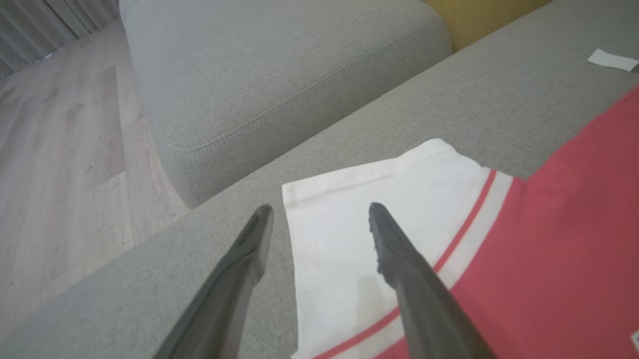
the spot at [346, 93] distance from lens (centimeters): 37
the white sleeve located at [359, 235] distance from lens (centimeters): 16
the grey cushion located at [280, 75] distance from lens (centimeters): 36
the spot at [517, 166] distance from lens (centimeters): 16
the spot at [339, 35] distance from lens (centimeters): 38
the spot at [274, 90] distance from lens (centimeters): 35
